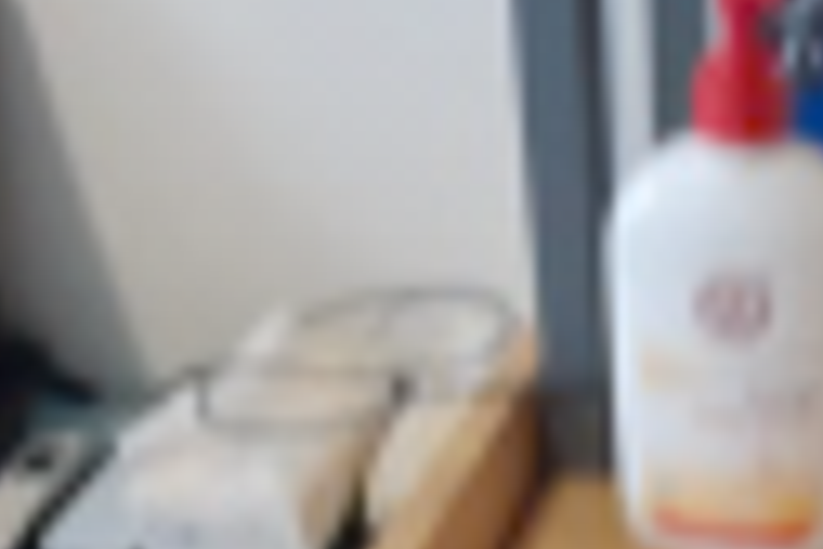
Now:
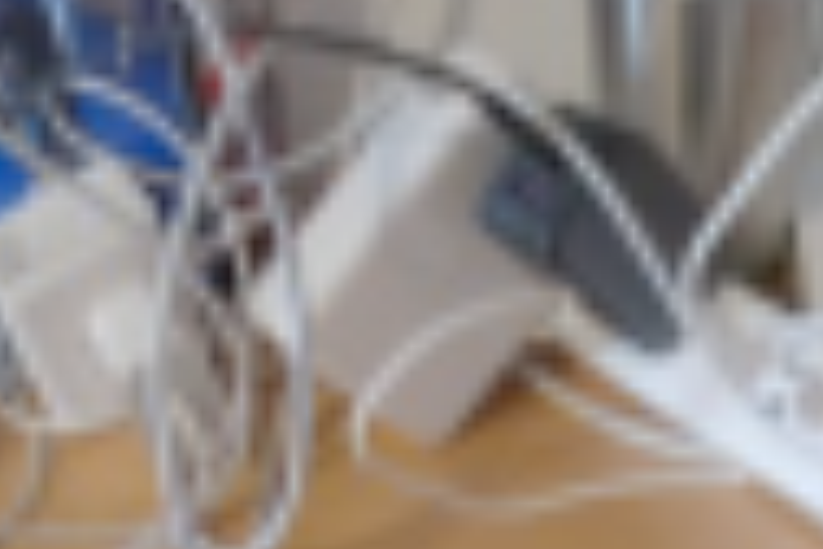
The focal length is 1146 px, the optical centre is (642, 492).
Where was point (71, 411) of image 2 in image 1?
out of view
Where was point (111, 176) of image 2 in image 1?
out of view
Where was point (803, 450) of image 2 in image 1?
out of view
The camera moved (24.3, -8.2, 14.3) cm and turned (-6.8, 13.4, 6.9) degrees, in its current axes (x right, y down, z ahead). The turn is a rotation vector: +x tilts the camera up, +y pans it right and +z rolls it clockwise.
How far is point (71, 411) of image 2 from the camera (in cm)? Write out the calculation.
In image 1: out of view, so can't triangulate
Depth: about 33.8 cm
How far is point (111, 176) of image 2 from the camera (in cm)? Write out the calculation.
In image 1: out of view, so can't triangulate
Depth: about 34.2 cm
